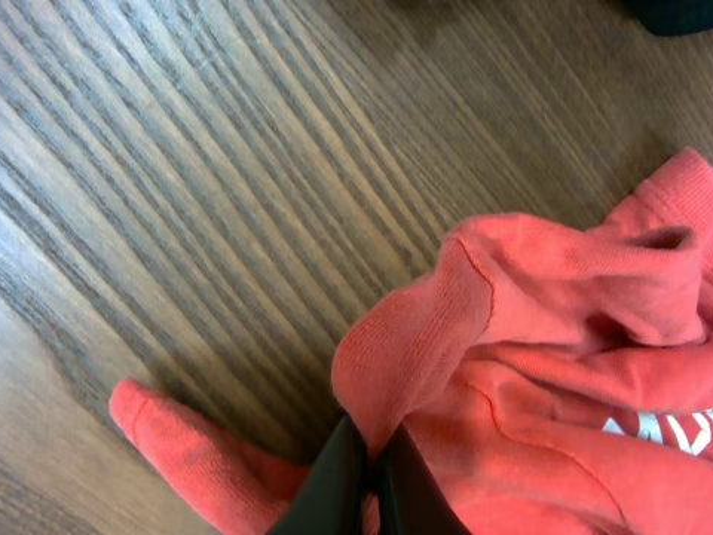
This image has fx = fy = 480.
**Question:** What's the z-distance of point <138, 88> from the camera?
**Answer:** 13.5 centimetres

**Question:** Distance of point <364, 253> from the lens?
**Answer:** 15.6 centimetres

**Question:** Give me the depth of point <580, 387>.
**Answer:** 15.3 centimetres

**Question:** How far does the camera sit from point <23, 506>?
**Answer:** 14.9 centimetres

